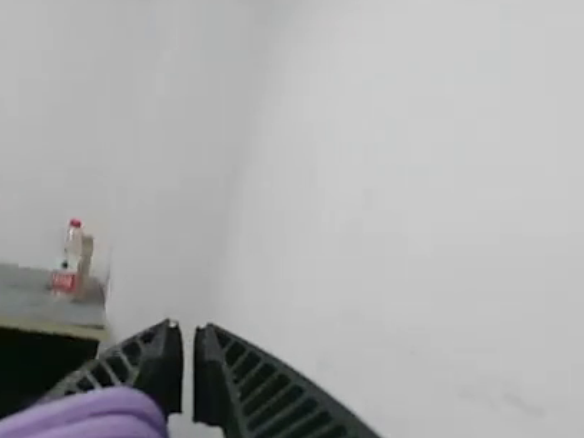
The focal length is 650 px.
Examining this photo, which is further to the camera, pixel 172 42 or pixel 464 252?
pixel 172 42

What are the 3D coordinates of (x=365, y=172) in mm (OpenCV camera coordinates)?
(111, -71, 999)

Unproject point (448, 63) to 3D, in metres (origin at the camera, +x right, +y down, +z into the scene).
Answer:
(0.199, -0.198, 0.852)

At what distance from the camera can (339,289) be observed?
1012 millimetres

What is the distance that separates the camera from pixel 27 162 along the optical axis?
6.533 ft

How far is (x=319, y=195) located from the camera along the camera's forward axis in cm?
113.1

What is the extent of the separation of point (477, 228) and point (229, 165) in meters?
0.955

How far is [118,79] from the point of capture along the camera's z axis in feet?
6.726

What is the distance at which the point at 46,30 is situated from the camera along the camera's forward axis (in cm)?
196.9

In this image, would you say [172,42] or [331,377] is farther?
[172,42]

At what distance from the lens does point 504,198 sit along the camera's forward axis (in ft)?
2.319

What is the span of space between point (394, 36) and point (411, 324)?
43.9cm

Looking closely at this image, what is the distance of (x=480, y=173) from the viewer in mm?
753

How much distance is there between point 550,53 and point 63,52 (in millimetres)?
1669

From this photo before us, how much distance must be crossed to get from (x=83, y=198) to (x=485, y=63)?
155.9cm

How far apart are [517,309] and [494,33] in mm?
323

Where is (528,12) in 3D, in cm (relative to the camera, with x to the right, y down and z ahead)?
(25.3, -22.2, 72.7)

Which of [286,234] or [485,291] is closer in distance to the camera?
[485,291]

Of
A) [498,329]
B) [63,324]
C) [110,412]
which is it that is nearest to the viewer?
[110,412]

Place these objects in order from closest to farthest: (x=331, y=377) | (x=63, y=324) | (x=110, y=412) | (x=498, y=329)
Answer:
1. (x=110, y=412)
2. (x=498, y=329)
3. (x=331, y=377)
4. (x=63, y=324)

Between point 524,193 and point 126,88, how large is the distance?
63.95 inches

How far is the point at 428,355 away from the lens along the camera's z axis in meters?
0.783

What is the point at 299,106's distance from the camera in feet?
4.180
